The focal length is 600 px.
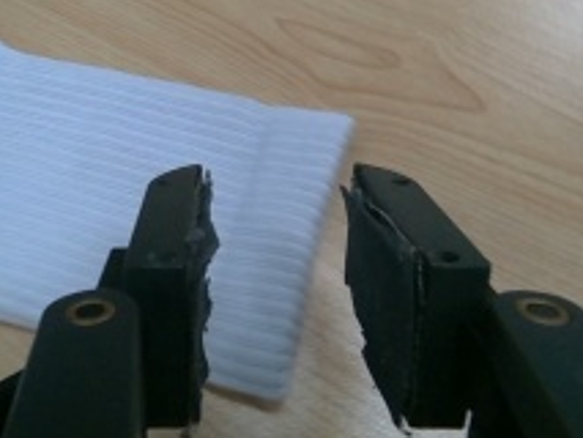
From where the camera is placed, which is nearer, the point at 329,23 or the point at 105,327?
the point at 105,327

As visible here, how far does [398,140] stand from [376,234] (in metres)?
0.073

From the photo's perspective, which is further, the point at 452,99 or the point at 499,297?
the point at 452,99

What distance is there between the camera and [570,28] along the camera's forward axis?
17.5 centimetres

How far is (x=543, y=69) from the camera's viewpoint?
0.169 meters

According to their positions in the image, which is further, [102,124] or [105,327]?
[102,124]

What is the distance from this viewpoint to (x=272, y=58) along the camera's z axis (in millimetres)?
165

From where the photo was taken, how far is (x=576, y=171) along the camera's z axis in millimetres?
157

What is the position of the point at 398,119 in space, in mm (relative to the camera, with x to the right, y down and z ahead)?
(28, -27, 160)

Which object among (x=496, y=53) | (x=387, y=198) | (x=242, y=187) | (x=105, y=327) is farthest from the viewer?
(x=496, y=53)

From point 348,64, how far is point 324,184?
38mm

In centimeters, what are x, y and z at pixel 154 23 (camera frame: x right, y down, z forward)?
(-4.0, -5.7, 16.8)

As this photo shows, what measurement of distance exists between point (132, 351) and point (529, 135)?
13.0 centimetres

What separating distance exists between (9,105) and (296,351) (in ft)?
0.327

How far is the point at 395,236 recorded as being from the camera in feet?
0.276

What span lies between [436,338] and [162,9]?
0.132 metres

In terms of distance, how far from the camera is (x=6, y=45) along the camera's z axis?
0.530 ft

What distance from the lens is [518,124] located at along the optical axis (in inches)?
6.36

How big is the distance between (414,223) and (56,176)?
0.328 ft

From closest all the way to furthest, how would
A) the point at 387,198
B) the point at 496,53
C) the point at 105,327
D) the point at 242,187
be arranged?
the point at 105,327
the point at 387,198
the point at 242,187
the point at 496,53

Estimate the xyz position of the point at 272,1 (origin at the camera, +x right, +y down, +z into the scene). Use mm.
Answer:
(-6, -65, 173)

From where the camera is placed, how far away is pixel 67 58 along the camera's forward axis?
16.2cm

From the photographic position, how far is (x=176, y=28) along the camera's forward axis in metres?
0.168
